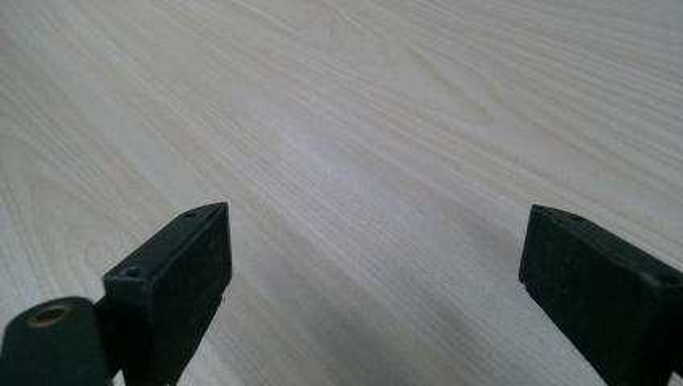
The distance from the camera to the spot at pixel column 327, row 357 is 0.122 metres.
Along the camera's viewing axis, the spot at pixel column 609, row 267 is 0.066 metres out.
The spot at pixel column 258, row 341 sits 0.126 metres from the camera.
The camera sees the spot at pixel column 186, row 52 at a depth of 0.211 metres.
